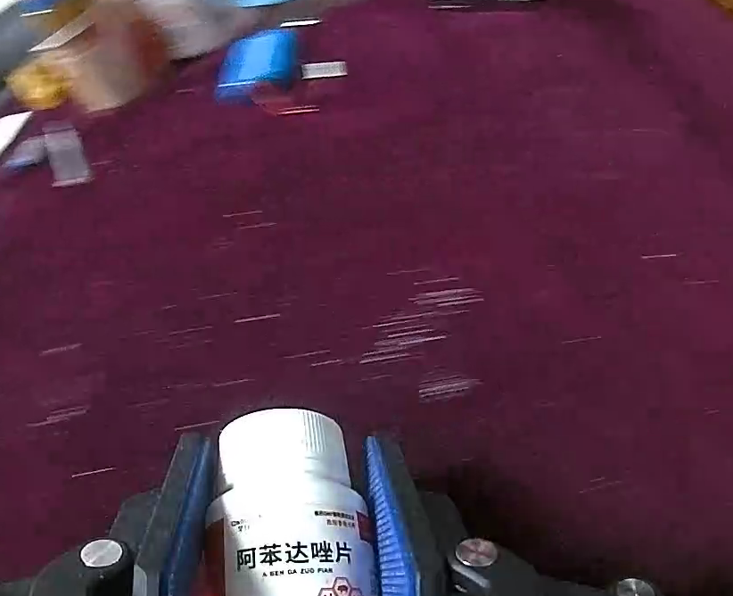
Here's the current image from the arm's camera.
### Could you work out the distance between the surface at column 201, row 583 and the surface at column 693, row 153, in cm? Leave out the unit.
20.7

### How far from the camera would you say the surface at column 693, row 153 is, in cm? Leave out the unit.
17.6

### Say whether the surface at column 233, row 556 sits closer to the lens than the surface at column 432, row 313 does. (Y/N)
Y

### Which is the far one, the surface at column 205, row 581 or the surface at column 677, row 284?
surface at column 677, row 284

